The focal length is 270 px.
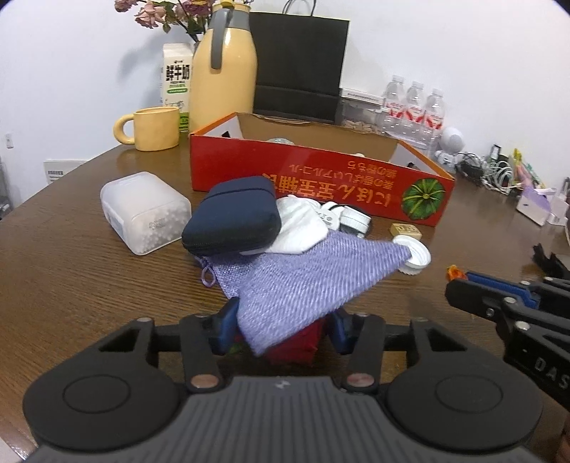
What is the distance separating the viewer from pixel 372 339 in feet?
0.27

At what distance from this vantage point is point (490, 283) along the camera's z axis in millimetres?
121

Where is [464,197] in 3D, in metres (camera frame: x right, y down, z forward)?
(0.382, -0.084, 0.463)

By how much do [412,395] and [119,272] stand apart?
20.8 centimetres

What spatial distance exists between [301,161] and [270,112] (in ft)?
1.28

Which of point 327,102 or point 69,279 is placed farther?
point 327,102

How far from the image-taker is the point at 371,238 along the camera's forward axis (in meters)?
0.27

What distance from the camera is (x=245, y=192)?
0.734 ft

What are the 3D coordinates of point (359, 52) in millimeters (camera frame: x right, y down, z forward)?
(208, -505, 577)

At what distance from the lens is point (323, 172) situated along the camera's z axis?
286 mm

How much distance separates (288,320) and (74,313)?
154mm

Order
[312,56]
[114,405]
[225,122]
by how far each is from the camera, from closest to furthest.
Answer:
[114,405], [225,122], [312,56]

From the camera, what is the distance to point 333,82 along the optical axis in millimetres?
535

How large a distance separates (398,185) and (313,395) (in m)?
0.28

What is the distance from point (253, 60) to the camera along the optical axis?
0.45 meters

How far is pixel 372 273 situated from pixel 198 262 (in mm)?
139

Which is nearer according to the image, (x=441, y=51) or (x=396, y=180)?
(x=396, y=180)

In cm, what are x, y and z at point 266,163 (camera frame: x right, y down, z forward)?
(-1.8, -8.1, 28.4)

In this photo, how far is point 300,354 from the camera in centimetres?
12.6

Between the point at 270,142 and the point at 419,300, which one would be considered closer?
the point at 419,300

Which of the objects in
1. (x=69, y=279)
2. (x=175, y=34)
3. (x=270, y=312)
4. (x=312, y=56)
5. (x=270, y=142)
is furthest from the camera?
(x=175, y=34)

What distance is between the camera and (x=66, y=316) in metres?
0.14

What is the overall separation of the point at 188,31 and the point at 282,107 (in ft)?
1.05
